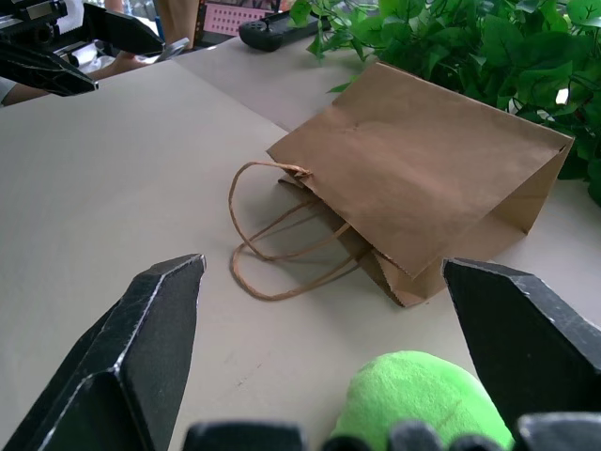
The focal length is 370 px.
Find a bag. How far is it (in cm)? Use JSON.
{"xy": [428, 174], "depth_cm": 27.7}
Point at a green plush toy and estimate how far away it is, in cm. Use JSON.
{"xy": [409, 384], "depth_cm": 18.2}
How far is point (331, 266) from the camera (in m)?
0.307
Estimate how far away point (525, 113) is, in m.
0.371
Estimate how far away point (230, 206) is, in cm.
36.8
